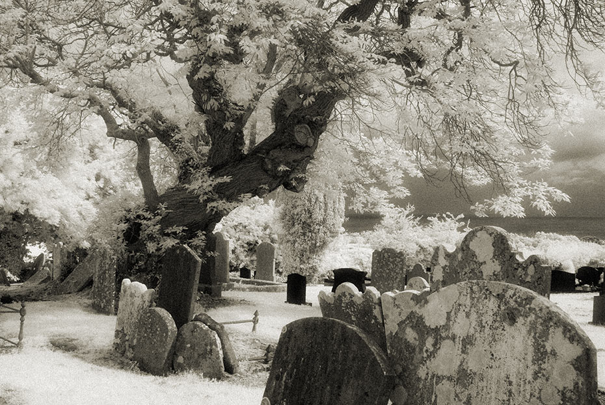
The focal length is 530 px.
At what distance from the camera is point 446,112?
922cm

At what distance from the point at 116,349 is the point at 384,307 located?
4.59 meters

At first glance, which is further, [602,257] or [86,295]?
[602,257]

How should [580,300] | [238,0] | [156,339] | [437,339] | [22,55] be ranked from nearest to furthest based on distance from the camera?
1. [437,339]
2. [156,339]
3. [238,0]
4. [22,55]
5. [580,300]

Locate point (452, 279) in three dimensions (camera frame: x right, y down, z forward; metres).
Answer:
(1.80, 0.93, 6.41)

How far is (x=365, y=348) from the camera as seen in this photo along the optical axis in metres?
3.15

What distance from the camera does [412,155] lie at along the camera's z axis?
1631 cm

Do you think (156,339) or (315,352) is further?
(156,339)

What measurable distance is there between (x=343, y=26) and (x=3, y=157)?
27.2 ft

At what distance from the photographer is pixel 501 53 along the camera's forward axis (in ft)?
31.3

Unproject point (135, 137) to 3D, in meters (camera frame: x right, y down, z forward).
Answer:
(-3.57, -1.39, 11.45)

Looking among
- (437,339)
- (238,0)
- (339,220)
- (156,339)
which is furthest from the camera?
(339,220)

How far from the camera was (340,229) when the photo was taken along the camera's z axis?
20.9 meters

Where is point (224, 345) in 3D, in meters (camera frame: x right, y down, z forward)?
(-0.93, 1.71, 6.39)

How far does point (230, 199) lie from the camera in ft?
37.5

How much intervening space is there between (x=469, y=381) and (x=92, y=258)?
1077 centimetres

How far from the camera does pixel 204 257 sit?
12.1 m

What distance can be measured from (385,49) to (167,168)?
21.7 feet

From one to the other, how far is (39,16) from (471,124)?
8733mm

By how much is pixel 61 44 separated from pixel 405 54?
6801mm

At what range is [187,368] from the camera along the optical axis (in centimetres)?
628

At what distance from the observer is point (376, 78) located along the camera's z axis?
8.35 meters
